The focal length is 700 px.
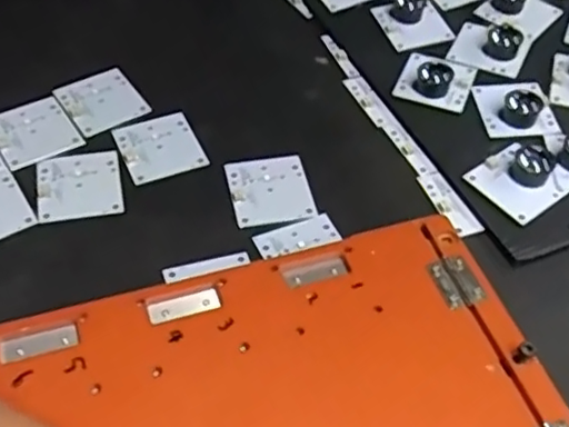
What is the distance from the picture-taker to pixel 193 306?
0.301 meters

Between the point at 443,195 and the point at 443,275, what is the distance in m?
0.096

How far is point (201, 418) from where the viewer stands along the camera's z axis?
10.61 inches

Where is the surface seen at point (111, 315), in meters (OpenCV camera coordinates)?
(-0.072, 0.043, 0.293)

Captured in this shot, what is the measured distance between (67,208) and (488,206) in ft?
0.753

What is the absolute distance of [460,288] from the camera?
12.03 inches

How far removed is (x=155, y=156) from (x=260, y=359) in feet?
0.546

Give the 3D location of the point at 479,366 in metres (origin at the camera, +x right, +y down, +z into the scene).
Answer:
(0.080, 0.063, 0.283)

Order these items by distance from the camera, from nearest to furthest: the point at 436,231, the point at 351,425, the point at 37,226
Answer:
the point at 351,425
the point at 436,231
the point at 37,226

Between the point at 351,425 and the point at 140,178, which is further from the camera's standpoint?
the point at 140,178

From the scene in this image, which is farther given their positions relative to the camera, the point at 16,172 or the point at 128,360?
the point at 16,172

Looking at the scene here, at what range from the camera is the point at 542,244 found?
36.9 centimetres

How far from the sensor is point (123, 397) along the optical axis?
27.0 centimetres

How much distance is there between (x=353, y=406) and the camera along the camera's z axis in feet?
0.883

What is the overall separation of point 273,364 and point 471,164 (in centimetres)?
18.4

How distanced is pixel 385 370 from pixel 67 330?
0.132 m

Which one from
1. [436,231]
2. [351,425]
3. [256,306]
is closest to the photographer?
[351,425]

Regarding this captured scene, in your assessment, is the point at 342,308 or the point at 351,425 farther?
the point at 342,308

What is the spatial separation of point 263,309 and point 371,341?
47 mm

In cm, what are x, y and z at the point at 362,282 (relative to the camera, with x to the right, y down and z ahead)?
(3.5, 3.1, 30.6)

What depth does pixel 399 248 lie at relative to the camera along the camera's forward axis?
1.056 ft

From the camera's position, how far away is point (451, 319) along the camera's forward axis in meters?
0.296

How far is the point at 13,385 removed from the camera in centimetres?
26.9
